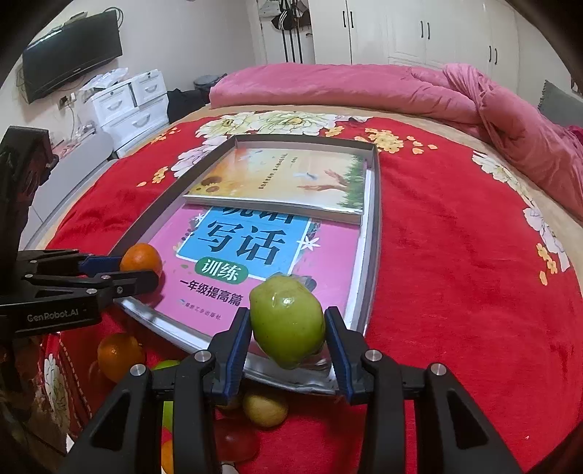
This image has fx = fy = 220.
Trimming the picture strip by strip from its top, does the green fruit near (288, 325) survive longer than the red fruit near (235, 438)?
A: no
B: yes
-> A: no
If the gripper ignored the item closer to the image's top edge, which of the red fruit near (235, 438) or the green fruit near (288, 325) would it pick?
A: the red fruit
B: the green fruit
-> A: the red fruit
